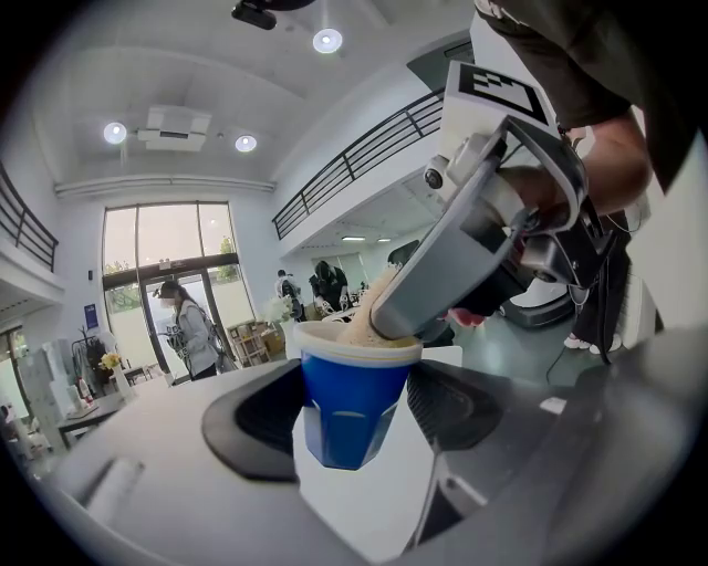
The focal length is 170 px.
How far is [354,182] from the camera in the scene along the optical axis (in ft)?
9.928

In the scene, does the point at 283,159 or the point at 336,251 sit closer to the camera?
the point at 283,159

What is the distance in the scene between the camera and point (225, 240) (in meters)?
3.887

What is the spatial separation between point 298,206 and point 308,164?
1.156 meters

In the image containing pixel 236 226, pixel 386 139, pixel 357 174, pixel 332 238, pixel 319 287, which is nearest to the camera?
pixel 319 287

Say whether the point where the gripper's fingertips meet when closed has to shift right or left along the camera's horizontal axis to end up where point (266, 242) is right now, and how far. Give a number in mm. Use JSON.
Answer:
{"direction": "left", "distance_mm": 2579}

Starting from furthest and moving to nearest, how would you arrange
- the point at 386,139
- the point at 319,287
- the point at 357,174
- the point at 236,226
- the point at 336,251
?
the point at 336,251, the point at 236,226, the point at 357,174, the point at 386,139, the point at 319,287

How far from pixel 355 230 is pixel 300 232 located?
180.7 cm

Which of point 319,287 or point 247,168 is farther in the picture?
point 247,168

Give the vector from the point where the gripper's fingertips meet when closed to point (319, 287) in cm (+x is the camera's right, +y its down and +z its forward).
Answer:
(-43.3, 4.5, 200.0)

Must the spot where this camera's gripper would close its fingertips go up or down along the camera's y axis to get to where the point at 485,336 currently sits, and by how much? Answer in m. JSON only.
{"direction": "down", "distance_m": 0.600}

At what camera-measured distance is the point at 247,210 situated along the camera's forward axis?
432.2cm

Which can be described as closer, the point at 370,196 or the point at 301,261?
the point at 370,196

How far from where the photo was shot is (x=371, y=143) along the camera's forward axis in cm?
278.3

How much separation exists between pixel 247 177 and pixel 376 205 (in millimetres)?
4011

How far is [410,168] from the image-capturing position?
7.876ft

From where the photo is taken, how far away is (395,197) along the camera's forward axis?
11.716 ft

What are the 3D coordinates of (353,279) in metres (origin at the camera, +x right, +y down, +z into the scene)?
(0.046, -0.050, 7.170)

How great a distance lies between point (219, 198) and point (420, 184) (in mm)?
5377

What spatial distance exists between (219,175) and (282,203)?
203.0 centimetres

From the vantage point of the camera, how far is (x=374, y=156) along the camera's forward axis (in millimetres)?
2819

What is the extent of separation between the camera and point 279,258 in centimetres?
482.2

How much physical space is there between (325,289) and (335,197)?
224.6cm

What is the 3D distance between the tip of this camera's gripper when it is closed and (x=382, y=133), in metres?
3.875

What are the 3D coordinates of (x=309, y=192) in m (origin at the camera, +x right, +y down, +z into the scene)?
(-1.095, -2.227, 3.894)

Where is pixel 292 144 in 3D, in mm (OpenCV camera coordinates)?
(-1670, -3817, 3763)

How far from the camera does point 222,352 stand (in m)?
1.333
